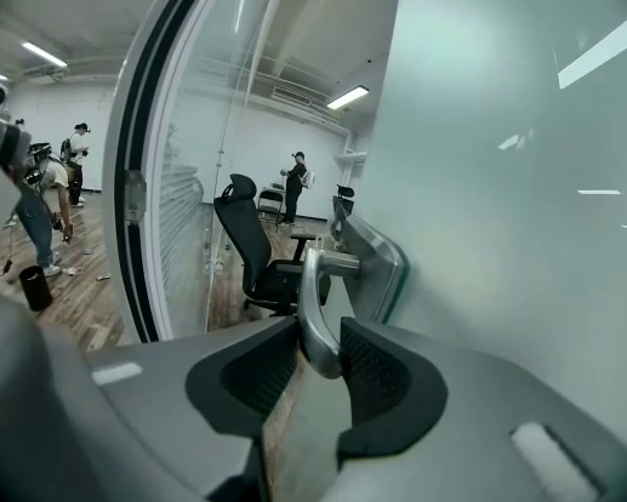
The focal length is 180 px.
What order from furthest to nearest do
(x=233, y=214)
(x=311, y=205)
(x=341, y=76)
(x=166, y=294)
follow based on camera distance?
(x=311, y=205)
(x=341, y=76)
(x=233, y=214)
(x=166, y=294)

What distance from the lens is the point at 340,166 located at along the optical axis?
449.2 centimetres

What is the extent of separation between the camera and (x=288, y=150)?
388.3cm

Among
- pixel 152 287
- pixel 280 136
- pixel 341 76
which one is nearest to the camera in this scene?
pixel 152 287

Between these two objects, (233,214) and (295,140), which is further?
(295,140)

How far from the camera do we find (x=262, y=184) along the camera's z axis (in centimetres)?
400.3

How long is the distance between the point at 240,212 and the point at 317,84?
12.116ft

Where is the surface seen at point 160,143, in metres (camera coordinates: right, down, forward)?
(-0.278, -0.182, 0.240)

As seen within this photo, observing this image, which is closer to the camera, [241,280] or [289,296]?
[289,296]

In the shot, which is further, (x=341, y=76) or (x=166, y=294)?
(x=341, y=76)

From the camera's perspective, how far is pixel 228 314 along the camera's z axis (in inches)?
53.24

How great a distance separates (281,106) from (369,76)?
1.947 meters

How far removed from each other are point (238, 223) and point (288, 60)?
3420mm

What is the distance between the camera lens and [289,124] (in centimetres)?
361.6

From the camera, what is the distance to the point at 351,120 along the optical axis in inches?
152.38

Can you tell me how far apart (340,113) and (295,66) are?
5.482ft

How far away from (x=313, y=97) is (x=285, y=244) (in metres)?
3.335

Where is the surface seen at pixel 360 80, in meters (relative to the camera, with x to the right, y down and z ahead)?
(0.852, -3.064, 2.427)

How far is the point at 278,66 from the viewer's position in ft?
7.817

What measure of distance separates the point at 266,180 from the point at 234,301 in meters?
3.264

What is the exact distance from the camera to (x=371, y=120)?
363.2 cm

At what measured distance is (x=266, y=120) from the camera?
340.9cm

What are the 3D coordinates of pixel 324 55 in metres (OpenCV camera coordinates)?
(0.153, -3.147, 1.989)
